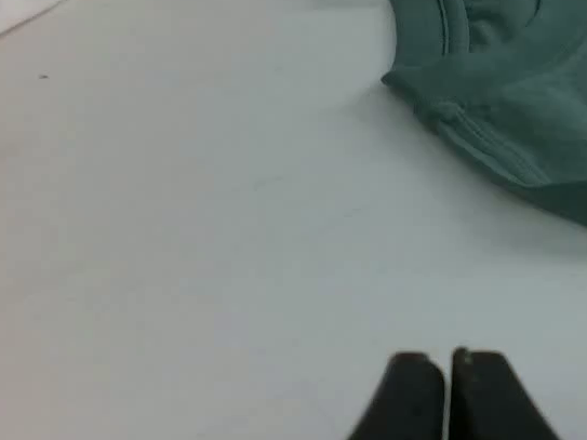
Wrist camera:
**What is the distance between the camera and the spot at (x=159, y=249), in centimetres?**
Depth: 32.7 cm.

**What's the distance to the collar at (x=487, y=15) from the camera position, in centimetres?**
Its depth is about 38.9 cm.

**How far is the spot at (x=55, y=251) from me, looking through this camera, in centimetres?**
Its depth is about 33.3 cm.

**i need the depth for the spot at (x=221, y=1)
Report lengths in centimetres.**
Looks like 43.6 cm.

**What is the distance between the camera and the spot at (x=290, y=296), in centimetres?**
Somewhere near 30.1 cm.

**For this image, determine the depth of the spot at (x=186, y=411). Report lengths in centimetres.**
Maybe 27.7 cm.

